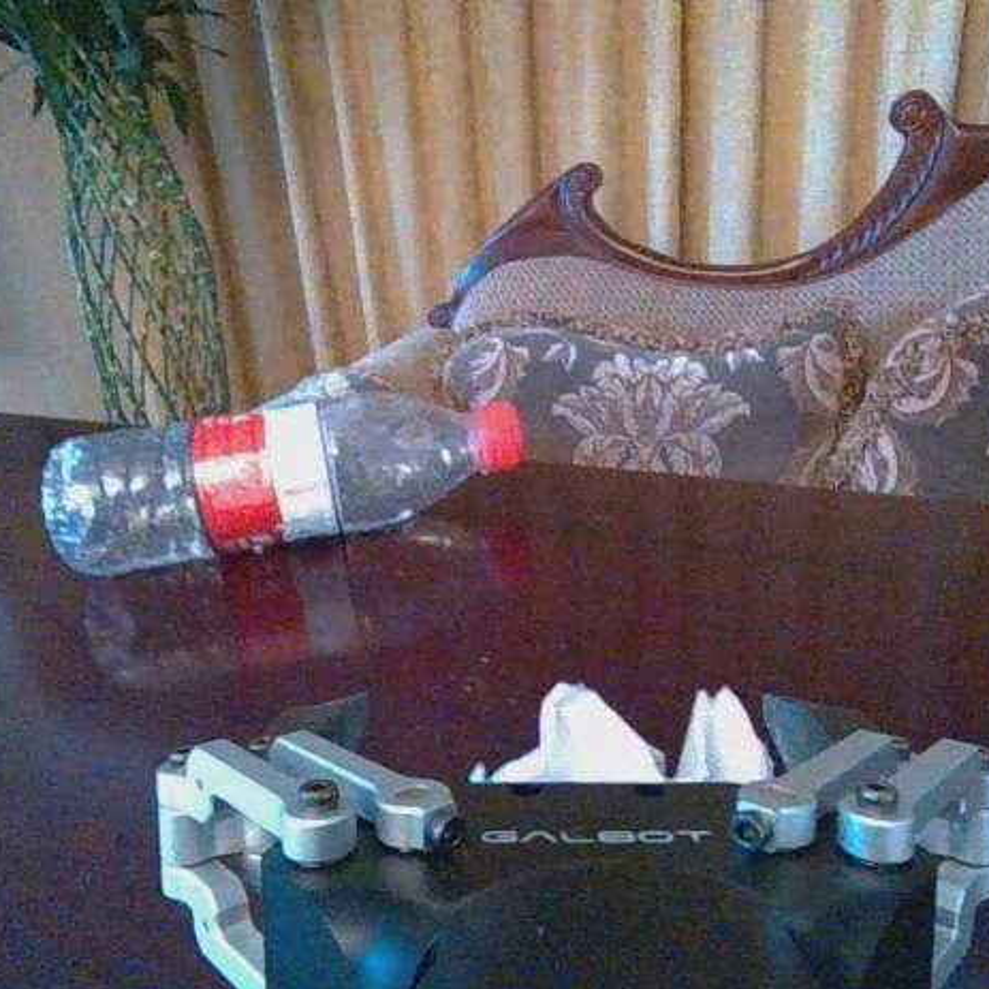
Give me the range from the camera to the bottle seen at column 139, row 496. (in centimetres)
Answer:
Approximately 34.9 centimetres.
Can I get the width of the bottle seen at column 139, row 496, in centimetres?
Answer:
Around 5.8 centimetres, I'd say.
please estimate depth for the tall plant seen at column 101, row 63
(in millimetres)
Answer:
That's 1662 millimetres.
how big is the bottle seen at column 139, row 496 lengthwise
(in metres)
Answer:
I'd say 0.208 metres.
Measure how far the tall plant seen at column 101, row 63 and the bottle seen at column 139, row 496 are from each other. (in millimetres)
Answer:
roughly 1740 millimetres
